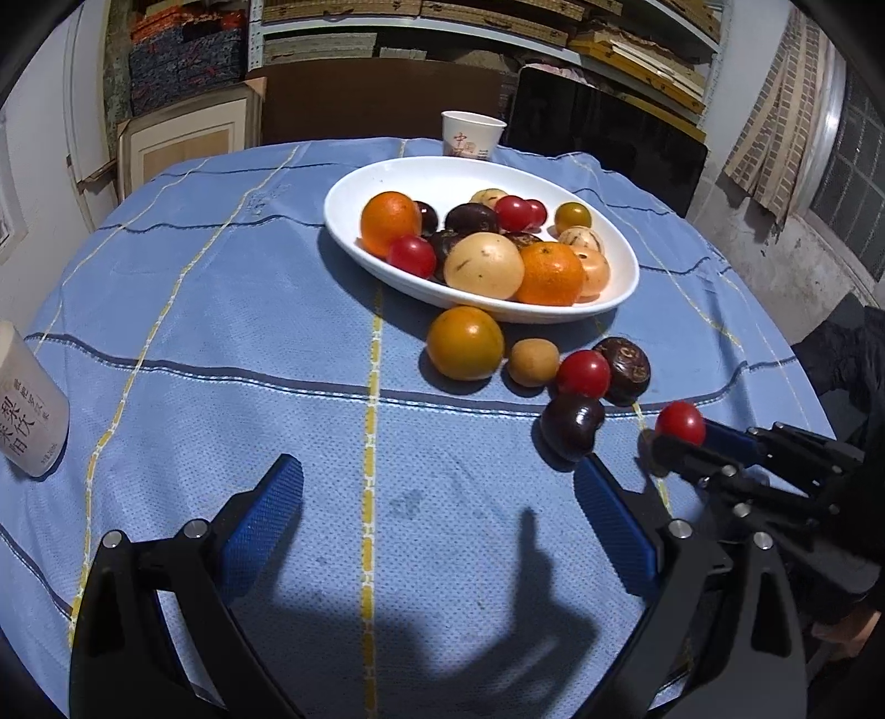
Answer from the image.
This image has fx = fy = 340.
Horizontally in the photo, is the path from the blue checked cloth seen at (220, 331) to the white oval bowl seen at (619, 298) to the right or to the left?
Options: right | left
right
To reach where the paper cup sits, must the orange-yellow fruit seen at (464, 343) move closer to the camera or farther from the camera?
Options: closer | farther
farther
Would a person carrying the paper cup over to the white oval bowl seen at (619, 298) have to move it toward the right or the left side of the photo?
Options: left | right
right
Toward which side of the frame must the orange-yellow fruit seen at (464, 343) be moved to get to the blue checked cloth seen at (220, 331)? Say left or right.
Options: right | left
left
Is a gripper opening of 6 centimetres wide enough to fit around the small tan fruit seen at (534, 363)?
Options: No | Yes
Yes
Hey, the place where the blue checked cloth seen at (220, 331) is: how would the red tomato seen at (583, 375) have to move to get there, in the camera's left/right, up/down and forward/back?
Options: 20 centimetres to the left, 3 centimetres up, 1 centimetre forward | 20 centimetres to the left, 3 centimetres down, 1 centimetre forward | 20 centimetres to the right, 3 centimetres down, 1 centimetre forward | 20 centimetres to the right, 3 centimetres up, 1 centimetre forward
20 centimetres to the left, 3 centimetres up, 1 centimetre forward
